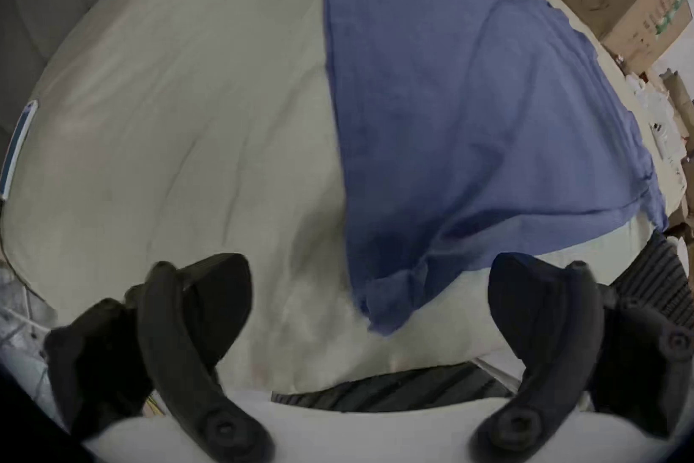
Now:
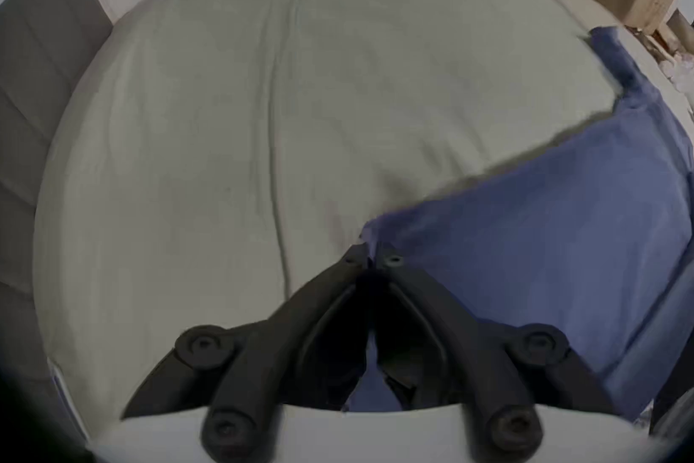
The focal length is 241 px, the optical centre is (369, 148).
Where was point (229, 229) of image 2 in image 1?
out of view
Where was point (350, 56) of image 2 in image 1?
out of view
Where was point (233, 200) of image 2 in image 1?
out of view
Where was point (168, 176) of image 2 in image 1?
out of view
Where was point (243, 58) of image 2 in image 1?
out of view
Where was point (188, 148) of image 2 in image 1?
out of view
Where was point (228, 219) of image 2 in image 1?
out of view
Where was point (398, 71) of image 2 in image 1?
out of view
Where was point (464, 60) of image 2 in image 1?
out of view
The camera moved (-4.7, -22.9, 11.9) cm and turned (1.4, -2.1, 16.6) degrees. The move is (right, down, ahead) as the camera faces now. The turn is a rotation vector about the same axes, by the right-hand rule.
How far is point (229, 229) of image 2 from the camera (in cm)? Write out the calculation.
In image 1: out of view, so can't triangulate
Depth ≈ 13.7 cm
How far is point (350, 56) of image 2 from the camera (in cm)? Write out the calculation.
In image 1: out of view, so can't triangulate
Depth ≈ 21.1 cm
